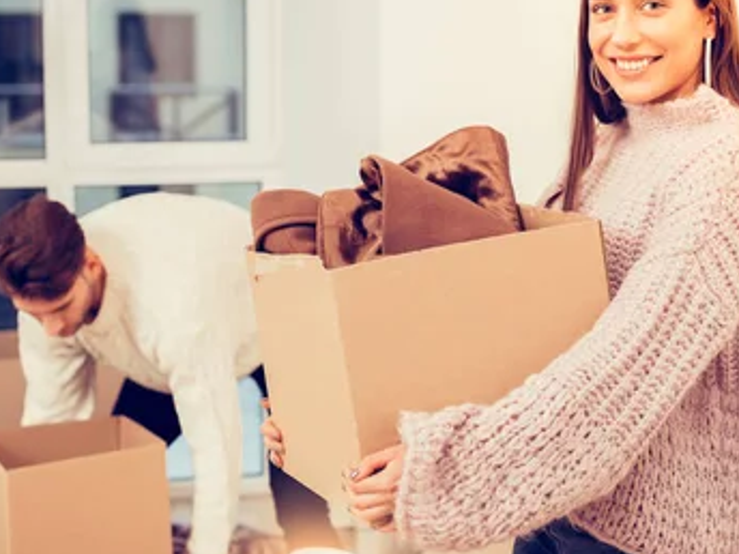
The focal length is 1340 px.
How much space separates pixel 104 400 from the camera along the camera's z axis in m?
3.49

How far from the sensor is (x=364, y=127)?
3009mm

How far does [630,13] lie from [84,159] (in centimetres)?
276

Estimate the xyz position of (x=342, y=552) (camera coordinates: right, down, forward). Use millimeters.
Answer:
(-47, 478, 2324)

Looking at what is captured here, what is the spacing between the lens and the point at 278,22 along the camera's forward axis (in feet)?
12.9

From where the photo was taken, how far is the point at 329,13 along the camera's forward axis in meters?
3.34

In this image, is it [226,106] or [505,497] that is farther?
[226,106]

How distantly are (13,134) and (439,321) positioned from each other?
9.51 ft

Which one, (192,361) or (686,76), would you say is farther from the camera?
(192,361)

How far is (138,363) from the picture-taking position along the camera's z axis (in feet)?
8.00

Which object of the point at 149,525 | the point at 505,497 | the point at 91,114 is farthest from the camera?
the point at 91,114

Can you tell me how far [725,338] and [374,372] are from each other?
0.30 metres

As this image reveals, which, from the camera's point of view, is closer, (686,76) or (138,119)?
(686,76)

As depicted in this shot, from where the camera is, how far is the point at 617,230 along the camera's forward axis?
129 cm

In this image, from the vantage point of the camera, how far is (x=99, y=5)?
3.87m

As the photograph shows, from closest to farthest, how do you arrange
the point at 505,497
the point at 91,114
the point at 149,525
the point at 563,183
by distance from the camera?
1. the point at 505,497
2. the point at 563,183
3. the point at 149,525
4. the point at 91,114

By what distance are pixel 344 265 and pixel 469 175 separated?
166mm

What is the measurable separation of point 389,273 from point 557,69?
179 cm

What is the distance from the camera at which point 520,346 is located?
4.07 ft

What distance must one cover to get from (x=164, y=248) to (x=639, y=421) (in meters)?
1.39

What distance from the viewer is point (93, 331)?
2.34 m

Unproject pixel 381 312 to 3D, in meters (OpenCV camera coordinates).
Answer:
(0.01, 0.03, 1.18)

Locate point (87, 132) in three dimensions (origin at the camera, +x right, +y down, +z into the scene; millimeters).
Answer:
(-810, -416, 3845)
